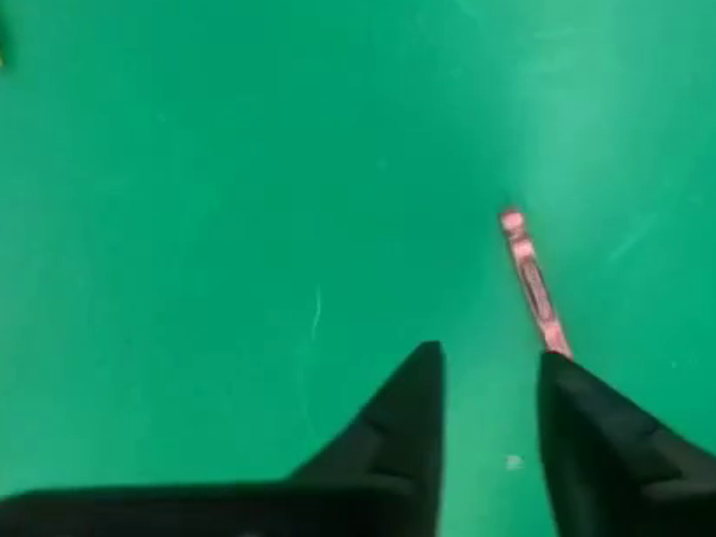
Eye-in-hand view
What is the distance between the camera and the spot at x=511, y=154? 229 mm or so.
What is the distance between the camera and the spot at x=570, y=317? 233 mm or so.
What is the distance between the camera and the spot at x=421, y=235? 241 mm or so.
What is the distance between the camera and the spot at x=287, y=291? 255 mm or so.
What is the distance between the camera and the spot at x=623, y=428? 71 mm or so.
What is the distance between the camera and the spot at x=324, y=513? 38 mm or so.
